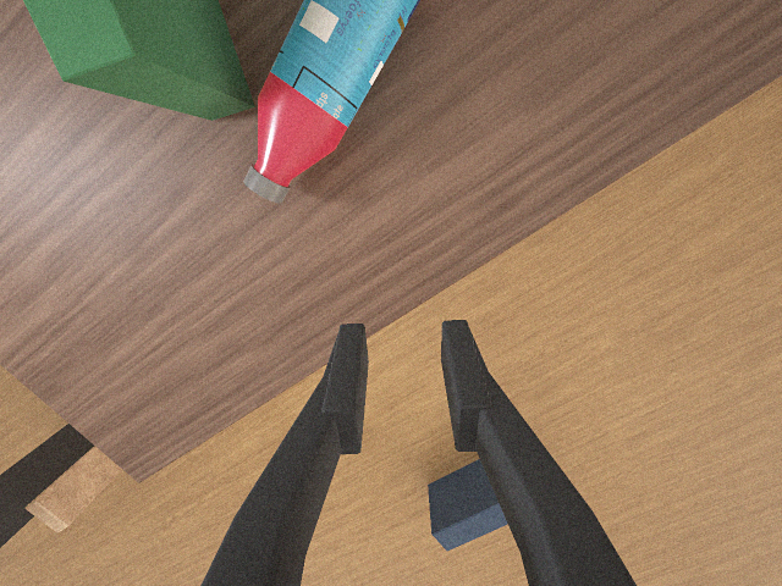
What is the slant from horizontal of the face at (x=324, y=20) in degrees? 11°
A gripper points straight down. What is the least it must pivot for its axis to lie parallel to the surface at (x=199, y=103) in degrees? 0°
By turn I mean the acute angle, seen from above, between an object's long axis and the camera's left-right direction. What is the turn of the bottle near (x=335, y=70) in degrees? 56°
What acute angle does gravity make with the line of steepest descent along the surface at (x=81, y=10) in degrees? 90°
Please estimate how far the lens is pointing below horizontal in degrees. 71°
